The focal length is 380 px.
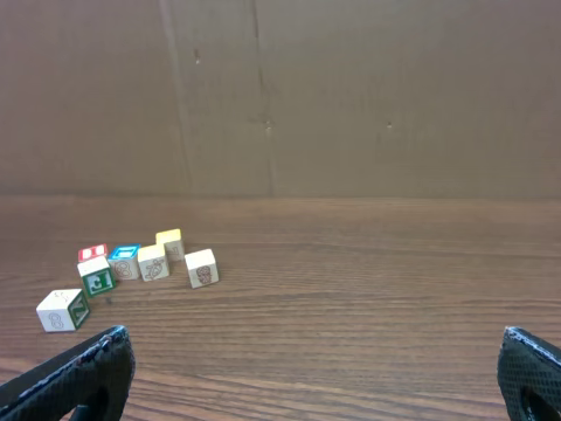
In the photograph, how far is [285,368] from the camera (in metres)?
0.32

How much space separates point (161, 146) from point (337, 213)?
326 millimetres

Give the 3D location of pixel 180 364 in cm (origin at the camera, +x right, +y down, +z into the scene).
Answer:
(-8.7, 13.6, 34.3)

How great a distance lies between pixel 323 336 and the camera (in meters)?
0.35

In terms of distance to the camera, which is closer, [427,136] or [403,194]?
[427,136]

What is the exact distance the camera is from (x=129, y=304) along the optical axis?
1.405 feet

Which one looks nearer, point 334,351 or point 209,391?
point 209,391

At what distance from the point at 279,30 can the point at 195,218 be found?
311 mm

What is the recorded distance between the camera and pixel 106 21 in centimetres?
60.0

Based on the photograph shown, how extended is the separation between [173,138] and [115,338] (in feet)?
2.00

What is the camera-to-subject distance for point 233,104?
24.05 inches

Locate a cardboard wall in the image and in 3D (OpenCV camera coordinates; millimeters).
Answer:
(317, 95), at (57, -175, 573)

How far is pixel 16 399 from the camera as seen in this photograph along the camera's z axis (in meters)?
0.06

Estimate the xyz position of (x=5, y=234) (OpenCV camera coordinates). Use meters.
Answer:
(-0.426, 0.037, 0.623)

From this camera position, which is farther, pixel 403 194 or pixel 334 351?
pixel 403 194

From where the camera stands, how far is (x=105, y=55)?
2.055 feet

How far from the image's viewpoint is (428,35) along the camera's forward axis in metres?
0.50

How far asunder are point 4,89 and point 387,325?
2.472ft
